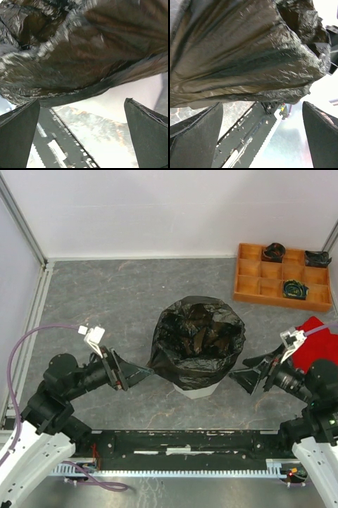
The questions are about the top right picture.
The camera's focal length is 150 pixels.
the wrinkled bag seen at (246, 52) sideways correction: Left: 0.6 inches
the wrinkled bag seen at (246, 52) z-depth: 5.8 inches
